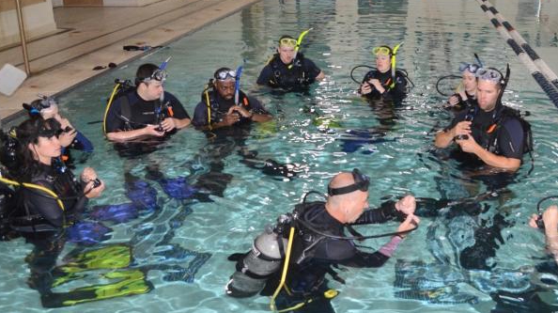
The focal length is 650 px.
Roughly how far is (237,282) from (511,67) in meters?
7.11

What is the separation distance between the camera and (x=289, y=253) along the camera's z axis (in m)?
2.98

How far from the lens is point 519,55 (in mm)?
8942

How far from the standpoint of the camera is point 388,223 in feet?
14.0

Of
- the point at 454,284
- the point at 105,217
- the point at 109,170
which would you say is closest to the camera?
the point at 454,284

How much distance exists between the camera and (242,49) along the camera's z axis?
10896mm

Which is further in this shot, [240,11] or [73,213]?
[240,11]

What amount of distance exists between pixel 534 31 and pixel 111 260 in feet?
35.8

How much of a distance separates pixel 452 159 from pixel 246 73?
4.35 m

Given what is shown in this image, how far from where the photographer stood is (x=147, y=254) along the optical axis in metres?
3.94

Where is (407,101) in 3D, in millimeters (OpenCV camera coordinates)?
(1423, -615, 7234)

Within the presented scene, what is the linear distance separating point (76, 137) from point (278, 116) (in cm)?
221

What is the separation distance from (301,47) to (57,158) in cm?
759

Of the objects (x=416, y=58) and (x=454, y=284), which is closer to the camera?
(x=454, y=284)

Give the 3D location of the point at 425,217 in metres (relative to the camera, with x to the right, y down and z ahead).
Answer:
(0.99, 0.41, 4.38)

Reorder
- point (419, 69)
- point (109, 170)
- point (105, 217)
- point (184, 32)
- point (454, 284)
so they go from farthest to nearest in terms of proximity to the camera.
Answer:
point (184, 32) → point (419, 69) → point (109, 170) → point (105, 217) → point (454, 284)

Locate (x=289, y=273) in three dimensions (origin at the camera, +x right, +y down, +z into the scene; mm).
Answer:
(55, 598, 3307)

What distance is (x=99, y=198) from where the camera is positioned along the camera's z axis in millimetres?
4750

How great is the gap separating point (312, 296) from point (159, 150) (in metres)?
2.76

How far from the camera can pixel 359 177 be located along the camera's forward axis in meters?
3.14

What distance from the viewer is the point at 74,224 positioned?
165 inches

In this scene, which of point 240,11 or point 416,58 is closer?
point 416,58

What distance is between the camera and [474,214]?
4.39m
